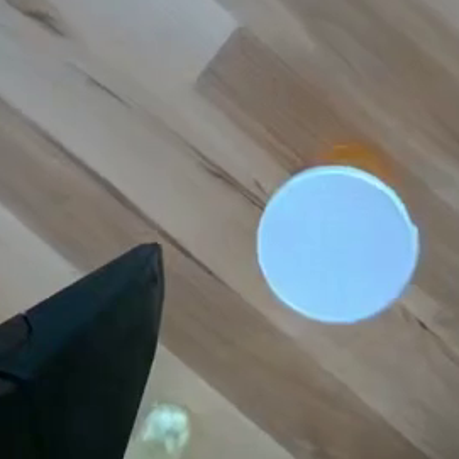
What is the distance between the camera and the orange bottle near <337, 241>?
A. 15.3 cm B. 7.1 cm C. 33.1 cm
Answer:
A
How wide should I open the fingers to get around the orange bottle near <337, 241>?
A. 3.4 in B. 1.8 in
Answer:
B
